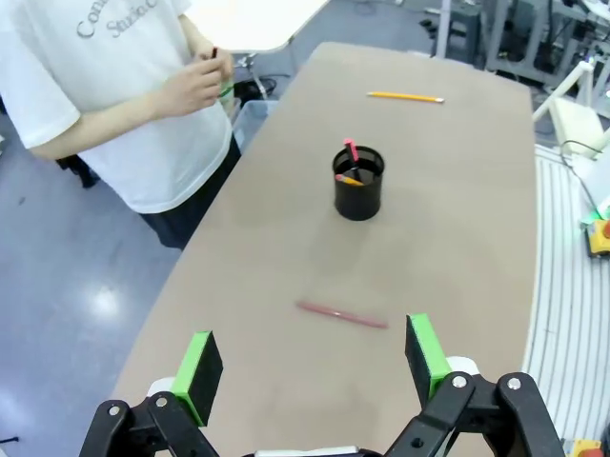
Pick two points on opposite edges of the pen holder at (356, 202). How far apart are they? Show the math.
Actual size ≈ 12.5 cm
Opposite edges: (358, 146), (358, 220)
Size in the image = 220 − 146 = 74 px
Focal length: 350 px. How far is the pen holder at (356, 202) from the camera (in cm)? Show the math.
Distance = focal length × actual size / size in the image = 350 × 12.5 / 74 = 59.1 cm
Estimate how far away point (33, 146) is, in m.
0.456
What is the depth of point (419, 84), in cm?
76.4
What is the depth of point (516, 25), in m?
2.007
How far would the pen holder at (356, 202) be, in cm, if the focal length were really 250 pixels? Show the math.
Distance = focal length × actual size / size in the image = 250 × 12.5 / 74 = 42.2 cm
